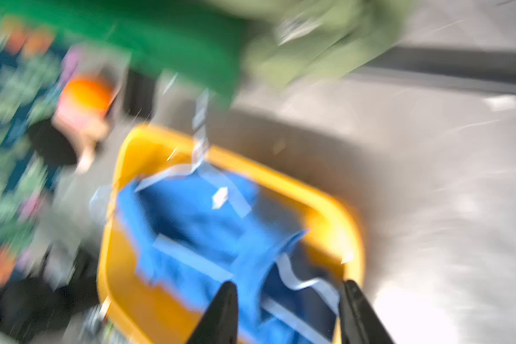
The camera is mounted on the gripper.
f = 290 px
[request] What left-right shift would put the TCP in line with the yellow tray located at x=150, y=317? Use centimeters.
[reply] Something like 17.7 cm left.
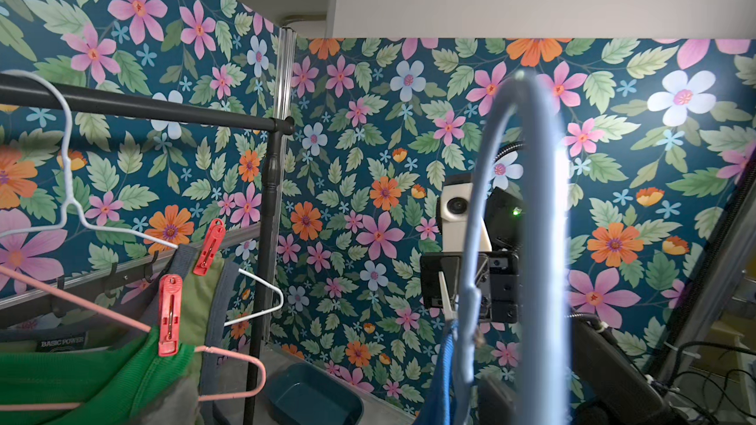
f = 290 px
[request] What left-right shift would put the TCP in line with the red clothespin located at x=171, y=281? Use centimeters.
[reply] Something like 13.4 cm left.
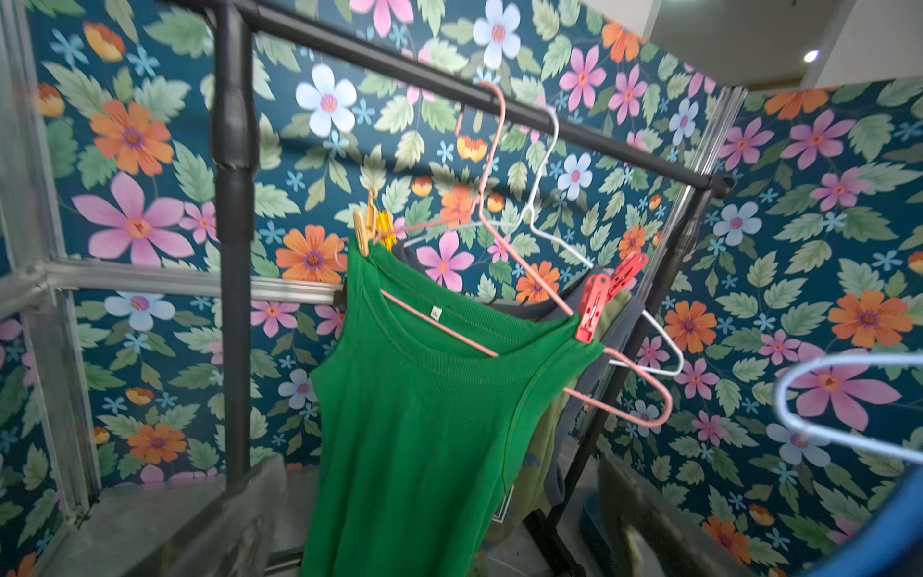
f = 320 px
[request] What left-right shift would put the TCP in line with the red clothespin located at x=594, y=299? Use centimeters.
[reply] Something like 12.3 cm right.
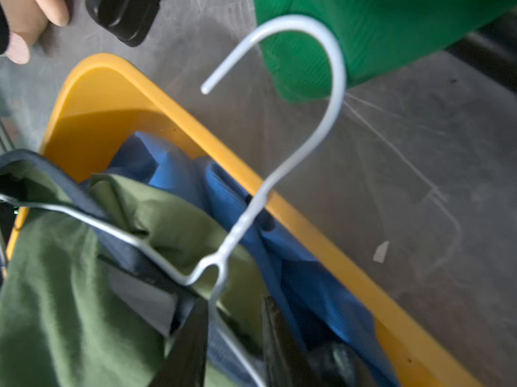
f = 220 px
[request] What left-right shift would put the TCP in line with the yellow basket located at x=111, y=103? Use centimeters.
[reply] Something like 9.2 cm left.
